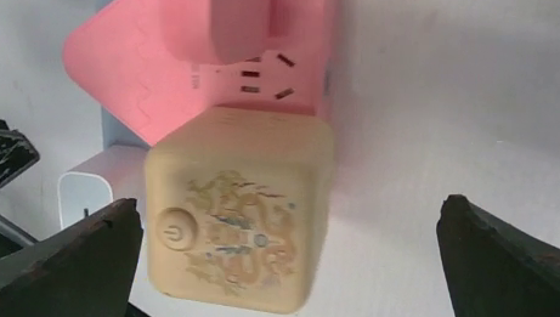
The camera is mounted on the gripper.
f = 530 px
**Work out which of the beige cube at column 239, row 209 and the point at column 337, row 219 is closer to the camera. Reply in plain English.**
Between the beige cube at column 239, row 209 and the point at column 337, row 219, the lens is nearest to the beige cube at column 239, row 209.

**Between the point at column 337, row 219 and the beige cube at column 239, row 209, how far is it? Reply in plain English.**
The distance of the beige cube at column 239, row 209 from the point at column 337, row 219 is about 94 mm.

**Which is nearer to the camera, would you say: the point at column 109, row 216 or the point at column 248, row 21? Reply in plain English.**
In the depth comparison of the point at column 109, row 216 and the point at column 248, row 21, the closer one is the point at column 109, row 216.

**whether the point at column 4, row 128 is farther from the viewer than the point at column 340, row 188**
no

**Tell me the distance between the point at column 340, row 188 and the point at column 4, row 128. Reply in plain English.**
The distance separating the point at column 340, row 188 and the point at column 4, row 128 is roughly 141 mm.

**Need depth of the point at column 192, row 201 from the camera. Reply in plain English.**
The camera is separated from the point at column 192, row 201 by 169 mm.

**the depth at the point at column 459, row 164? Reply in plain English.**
The camera sees the point at column 459, row 164 at a depth of 210 mm.

